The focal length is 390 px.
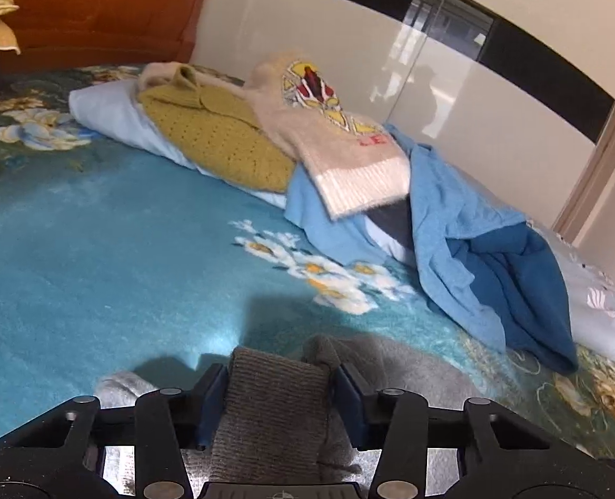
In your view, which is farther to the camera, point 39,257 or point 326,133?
point 326,133

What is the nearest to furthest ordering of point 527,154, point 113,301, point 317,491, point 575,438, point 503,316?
point 317,491 → point 113,301 → point 575,438 → point 503,316 → point 527,154

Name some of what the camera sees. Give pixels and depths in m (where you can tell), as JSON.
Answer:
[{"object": "yellow-green knit", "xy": [218, 135], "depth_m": 0.502}, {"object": "teal floral blanket", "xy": [22, 284], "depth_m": 0.234}, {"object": "light blue garment", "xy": [460, 241], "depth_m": 0.524}, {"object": "cream patterned sweater", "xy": [329, 135], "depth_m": 0.515}, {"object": "grey sweater", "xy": [270, 415]}]

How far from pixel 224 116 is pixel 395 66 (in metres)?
1.43

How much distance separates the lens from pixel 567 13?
135.7 centimetres

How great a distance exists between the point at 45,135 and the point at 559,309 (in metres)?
0.80

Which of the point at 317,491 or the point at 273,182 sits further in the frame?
the point at 273,182

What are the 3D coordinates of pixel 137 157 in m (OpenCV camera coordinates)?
(-0.241, -0.137, 0.518)

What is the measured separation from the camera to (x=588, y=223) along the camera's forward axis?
2958 mm

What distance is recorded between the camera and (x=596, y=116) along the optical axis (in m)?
1.51

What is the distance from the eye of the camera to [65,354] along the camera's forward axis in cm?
20.5

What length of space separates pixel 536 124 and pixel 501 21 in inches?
20.62

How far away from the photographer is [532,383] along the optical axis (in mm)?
402

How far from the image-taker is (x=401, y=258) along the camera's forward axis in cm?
53.4

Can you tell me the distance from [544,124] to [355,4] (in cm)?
105.6

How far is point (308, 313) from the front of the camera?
360 millimetres

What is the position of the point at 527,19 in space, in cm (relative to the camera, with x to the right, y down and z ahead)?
(105.8, -112.2, 142.6)

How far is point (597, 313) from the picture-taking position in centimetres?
59.9
